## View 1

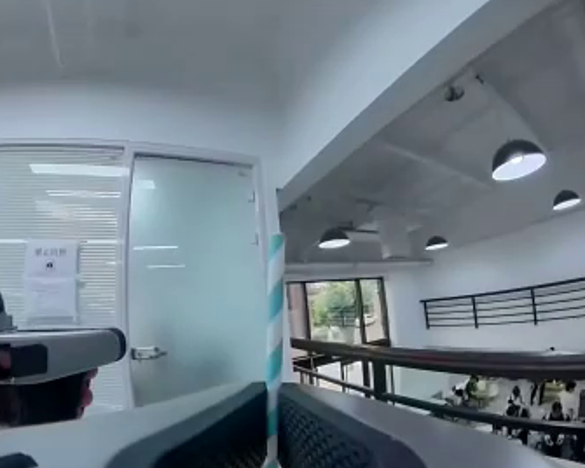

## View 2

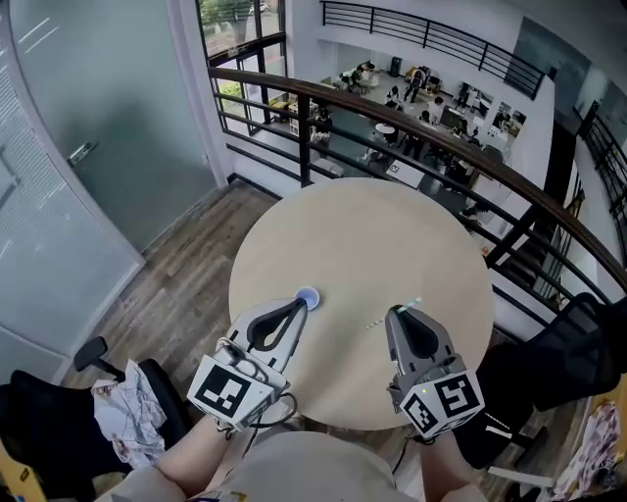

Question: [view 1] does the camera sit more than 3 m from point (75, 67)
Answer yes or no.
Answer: no

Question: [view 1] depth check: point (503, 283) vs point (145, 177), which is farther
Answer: point (503, 283)

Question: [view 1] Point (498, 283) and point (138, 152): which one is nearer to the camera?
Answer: point (138, 152)

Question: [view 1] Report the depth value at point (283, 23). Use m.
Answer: ~2.04 m

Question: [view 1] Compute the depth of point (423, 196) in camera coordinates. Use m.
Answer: ~5.54 m

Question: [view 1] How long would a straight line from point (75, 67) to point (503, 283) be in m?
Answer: ~7.75 m

